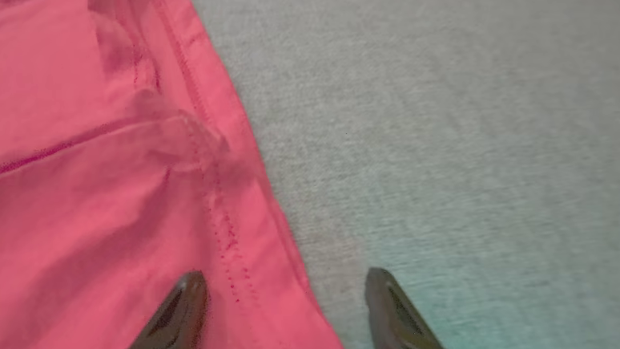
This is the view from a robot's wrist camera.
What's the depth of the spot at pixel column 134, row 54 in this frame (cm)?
15.5 centimetres

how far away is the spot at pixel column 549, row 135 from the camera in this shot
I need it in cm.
15.1 centimetres

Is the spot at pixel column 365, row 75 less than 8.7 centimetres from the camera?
No

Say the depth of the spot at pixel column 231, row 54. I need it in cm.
17.1 centimetres

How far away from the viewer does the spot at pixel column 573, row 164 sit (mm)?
143 millimetres

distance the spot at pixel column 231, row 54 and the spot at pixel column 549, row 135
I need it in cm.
12.5 centimetres

